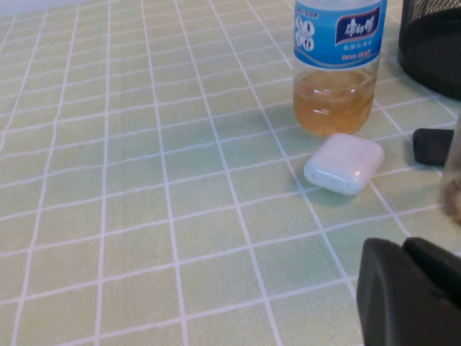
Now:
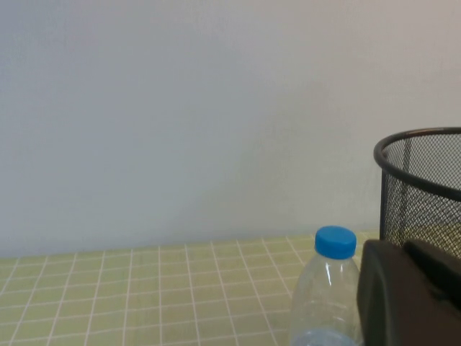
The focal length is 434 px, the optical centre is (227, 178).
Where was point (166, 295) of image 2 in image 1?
[153, 29]
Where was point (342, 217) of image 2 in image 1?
out of view
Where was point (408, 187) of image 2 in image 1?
out of view
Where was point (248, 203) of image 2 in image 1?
out of view
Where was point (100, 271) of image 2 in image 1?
[76, 19]
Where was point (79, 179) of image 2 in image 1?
out of view
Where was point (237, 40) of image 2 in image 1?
out of view
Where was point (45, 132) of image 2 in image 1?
out of view
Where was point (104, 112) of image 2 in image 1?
out of view
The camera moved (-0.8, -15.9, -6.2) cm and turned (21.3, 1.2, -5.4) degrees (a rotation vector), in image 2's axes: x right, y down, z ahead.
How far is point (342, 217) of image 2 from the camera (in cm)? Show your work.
In image 1: out of view, so can't triangulate
Estimated depth ≈ 85.5 cm
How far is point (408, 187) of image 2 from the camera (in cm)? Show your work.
In image 1: out of view, so can't triangulate
Estimated depth ≈ 36.3 cm
